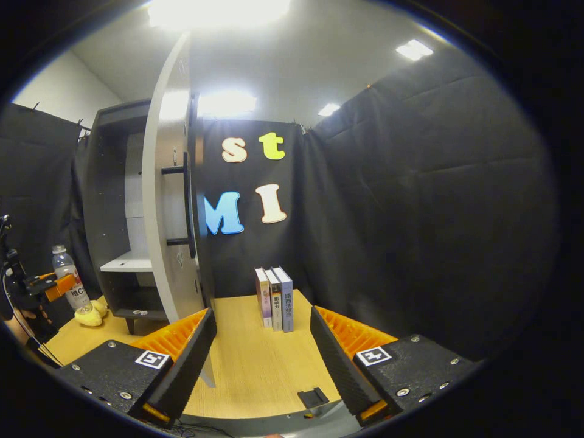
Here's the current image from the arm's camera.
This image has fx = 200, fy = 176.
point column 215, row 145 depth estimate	1.259 metres
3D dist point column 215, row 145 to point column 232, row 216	0.622 metres
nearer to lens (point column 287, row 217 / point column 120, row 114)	point column 120, row 114
